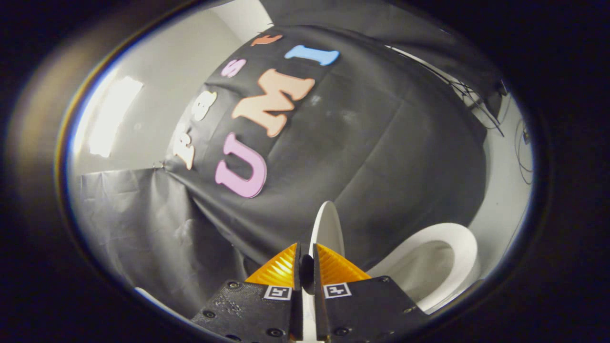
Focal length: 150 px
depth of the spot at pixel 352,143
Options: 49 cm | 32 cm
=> 49 cm
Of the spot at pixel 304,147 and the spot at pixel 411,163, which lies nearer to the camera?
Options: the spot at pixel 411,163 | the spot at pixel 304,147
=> the spot at pixel 411,163
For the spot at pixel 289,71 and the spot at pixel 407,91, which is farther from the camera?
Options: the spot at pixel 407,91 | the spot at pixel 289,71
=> the spot at pixel 289,71
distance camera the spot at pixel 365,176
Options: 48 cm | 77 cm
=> 48 cm
